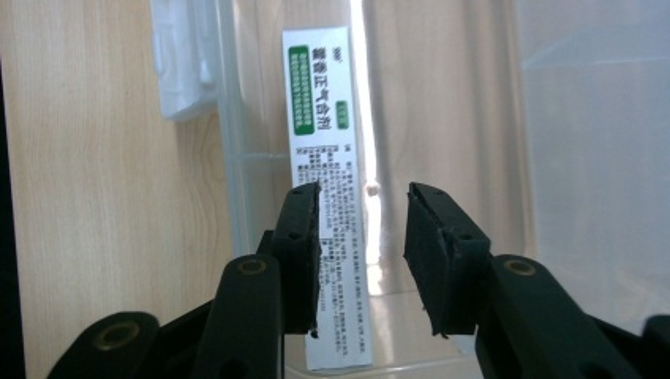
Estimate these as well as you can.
Q: Taking depth into account, what's the distance between the white box @ (329, 149) and the surface at (533, 198)? A rough figure will do.
A: approx. 181 mm
Q: Could you check which is nearer to the camera, the surface at (406, 187) or the white box @ (329, 149)?
A: the white box @ (329, 149)
Q: Estimate the distance that separates the surface at (68, 321) and the surface at (240, 30). A rough figure will do.
A: approx. 222 mm
Q: Between the surface at (406, 187) and the surface at (568, 108), how far is it? A rough figure will do.
A: approx. 135 mm
Q: distance camera the surface at (68, 321)
A rough figure will do.
A: approx. 221 mm
Q: What's the distance from my viewpoint to the surface at (387, 188)? A rough figure will do.
A: approx. 238 mm
